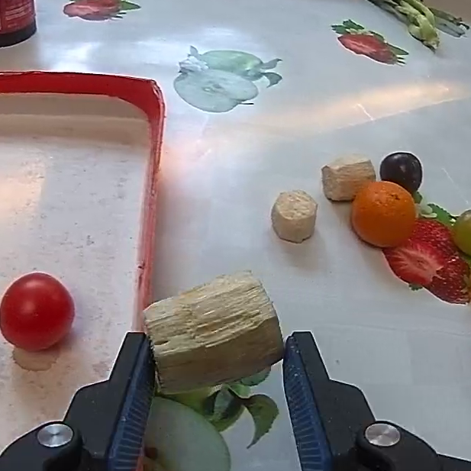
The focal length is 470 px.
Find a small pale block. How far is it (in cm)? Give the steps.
Pixel: (212, 335)
Opposite edges: (152, 348), (276, 316)
Span in pixels = sqrt((276 - 152)^2 + (348 - 316)^2) = 128 px
Physical span: about 3.3 cm
Distance = focal length * physical span / span in pixels = 470 * 3.3 / 128 = 12.1 cm
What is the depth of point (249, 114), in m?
0.317
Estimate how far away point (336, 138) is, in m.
0.310
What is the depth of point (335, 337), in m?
0.209
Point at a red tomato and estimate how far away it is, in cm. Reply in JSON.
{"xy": [34, 308], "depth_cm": 17.0}
